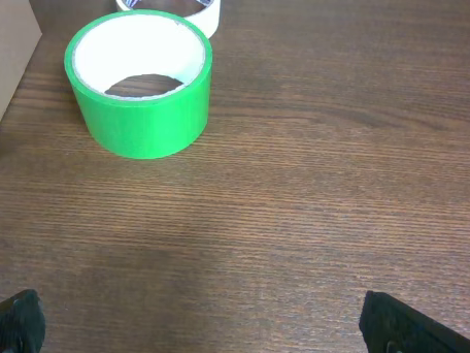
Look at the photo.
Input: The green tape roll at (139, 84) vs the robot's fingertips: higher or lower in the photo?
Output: higher
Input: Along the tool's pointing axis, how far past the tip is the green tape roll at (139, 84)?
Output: 197mm
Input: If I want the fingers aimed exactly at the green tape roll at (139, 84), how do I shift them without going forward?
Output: 52mm left and 34mm up
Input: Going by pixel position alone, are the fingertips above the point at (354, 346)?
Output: yes
